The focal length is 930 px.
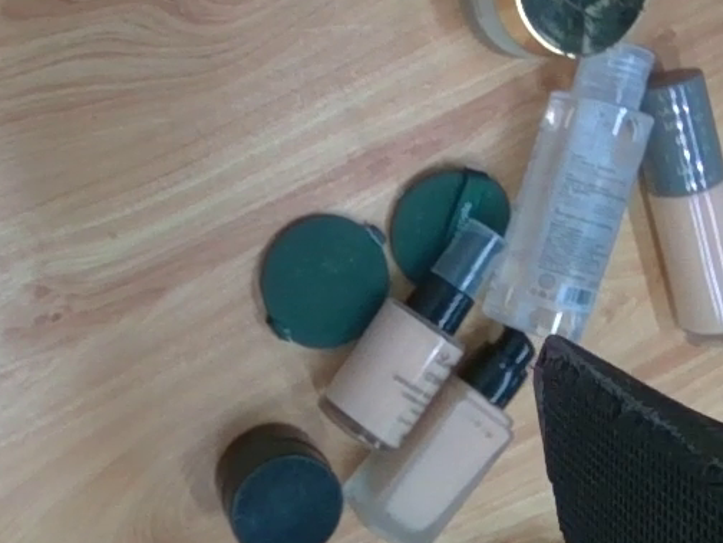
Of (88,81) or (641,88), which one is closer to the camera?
(88,81)

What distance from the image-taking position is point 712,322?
40.8 cm

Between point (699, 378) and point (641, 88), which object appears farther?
point (699, 378)

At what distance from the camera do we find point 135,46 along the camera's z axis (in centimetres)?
33.5

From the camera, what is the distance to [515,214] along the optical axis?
1.244 ft

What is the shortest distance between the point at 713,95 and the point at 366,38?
0.524 ft

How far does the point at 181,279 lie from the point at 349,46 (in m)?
0.111

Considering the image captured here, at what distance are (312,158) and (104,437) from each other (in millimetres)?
137

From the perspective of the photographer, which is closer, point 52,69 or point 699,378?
point 52,69

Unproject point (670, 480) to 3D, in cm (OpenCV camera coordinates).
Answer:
(3.3, 2.2, 10.4)

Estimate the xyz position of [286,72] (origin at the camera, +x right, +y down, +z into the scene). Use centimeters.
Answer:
(-3.0, -7.6, 35.5)

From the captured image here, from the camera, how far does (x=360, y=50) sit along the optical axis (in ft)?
1.188

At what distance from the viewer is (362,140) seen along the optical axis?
0.370m

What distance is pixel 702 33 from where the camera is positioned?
40.7 centimetres

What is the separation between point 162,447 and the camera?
1.218 feet

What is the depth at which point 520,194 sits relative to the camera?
0.379m

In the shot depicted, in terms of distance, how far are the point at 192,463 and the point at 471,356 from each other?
0.410ft
